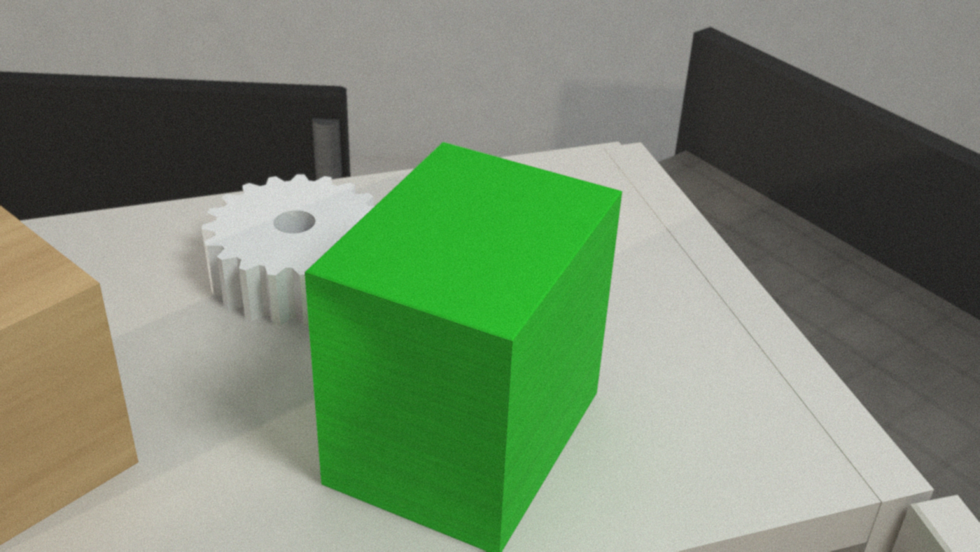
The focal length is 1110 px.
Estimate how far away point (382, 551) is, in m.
0.265
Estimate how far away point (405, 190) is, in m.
0.268
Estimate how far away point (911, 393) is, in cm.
71.0
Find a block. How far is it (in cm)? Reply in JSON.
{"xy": [460, 340], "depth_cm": 23.1}
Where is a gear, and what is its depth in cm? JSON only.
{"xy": [276, 242], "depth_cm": 33.3}
